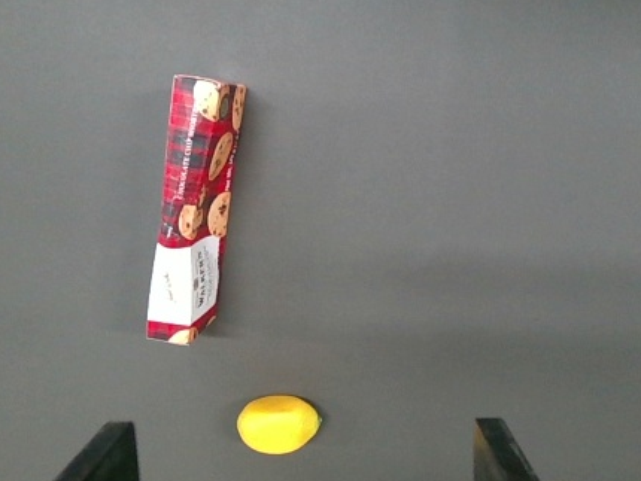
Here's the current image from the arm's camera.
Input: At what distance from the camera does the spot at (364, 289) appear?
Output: 57.8cm
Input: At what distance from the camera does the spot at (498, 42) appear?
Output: 52.4cm
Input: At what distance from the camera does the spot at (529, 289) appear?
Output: 57.3cm
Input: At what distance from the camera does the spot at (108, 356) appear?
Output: 59.3cm
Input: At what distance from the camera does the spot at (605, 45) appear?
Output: 52.2cm
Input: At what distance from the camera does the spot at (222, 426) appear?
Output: 60.8cm
